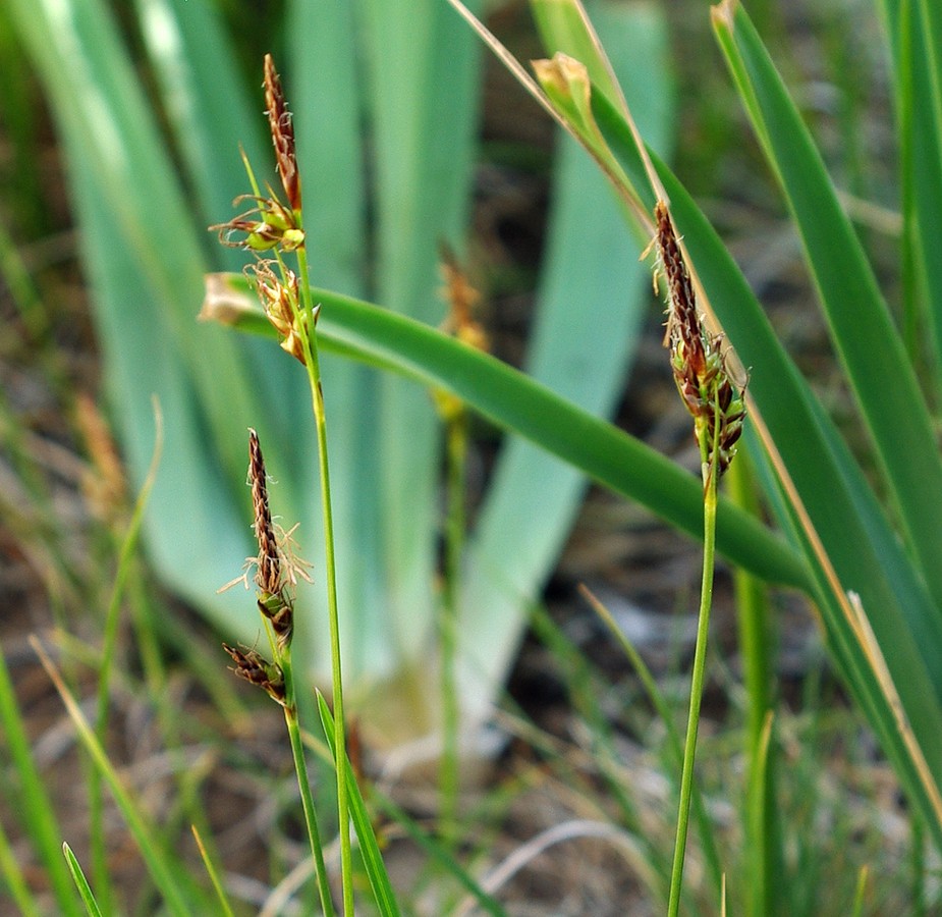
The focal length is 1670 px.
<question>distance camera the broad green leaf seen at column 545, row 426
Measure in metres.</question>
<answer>0.164 m</answer>
